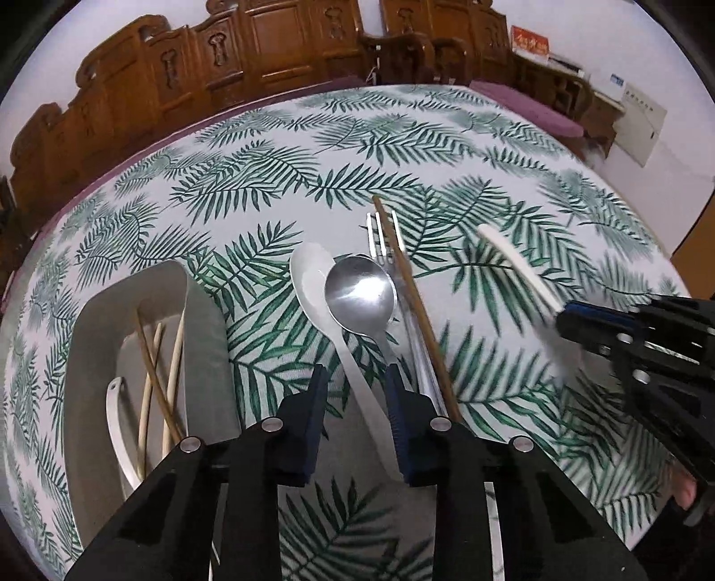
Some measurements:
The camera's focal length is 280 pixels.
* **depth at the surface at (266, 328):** 17.3 centimetres.
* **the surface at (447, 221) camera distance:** 21.7 centimetres.
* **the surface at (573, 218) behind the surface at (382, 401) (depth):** 7.4 centimetres.
